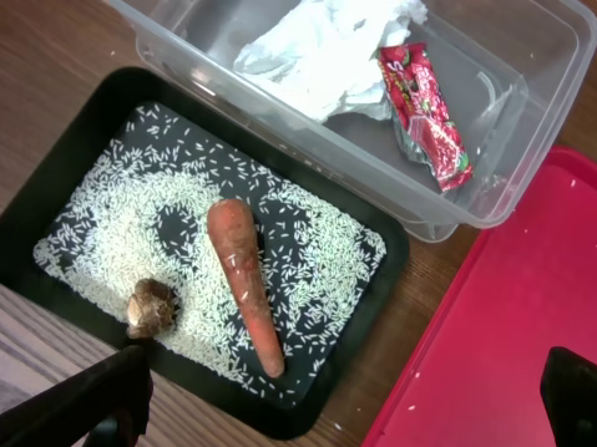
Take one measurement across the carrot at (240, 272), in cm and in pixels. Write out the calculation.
True span ≈ 12.7 cm
Endpoints: (225, 201), (259, 359)
Span in pixels = √((259 − 225)² + (359 − 201)²) = 162 px
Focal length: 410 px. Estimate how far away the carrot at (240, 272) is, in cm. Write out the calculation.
Distance from the camera = focal length × true span ÷ span in pixels = 410 × 12.7 ÷ 162 = 32.1 cm
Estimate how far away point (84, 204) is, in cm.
32.7
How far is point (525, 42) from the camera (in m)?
0.337
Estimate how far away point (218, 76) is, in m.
0.274
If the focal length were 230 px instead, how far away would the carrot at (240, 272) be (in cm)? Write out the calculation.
Distance from the camera = focal length × true span ÷ span in pixels = 230 × 12.7 ÷ 162 = 18.0 cm
